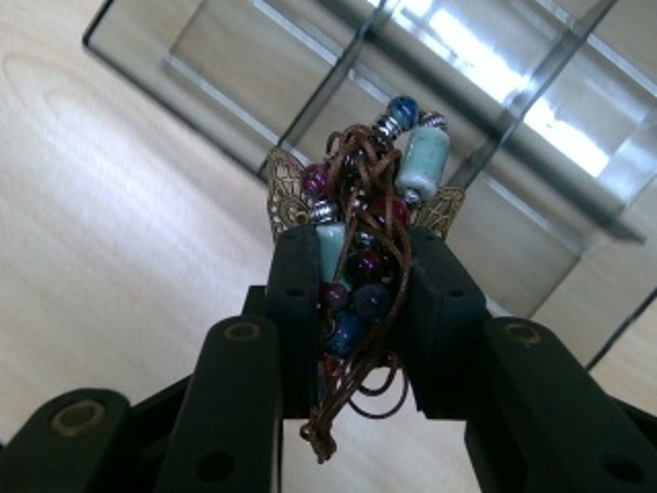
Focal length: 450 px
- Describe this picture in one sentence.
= A black gripper holds a bundle of colourful beads on brown cord above a pale wooden surface, with a clear divided tray behind it.
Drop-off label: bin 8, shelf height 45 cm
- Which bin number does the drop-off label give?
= Bin 8
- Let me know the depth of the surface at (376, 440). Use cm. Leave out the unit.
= 19.1
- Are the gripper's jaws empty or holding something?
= They are holding something.
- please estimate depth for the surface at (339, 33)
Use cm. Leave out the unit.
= 16.9
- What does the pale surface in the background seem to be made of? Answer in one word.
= Wood
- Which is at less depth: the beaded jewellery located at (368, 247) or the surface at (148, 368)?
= beaded jewellery located at (368, 247)
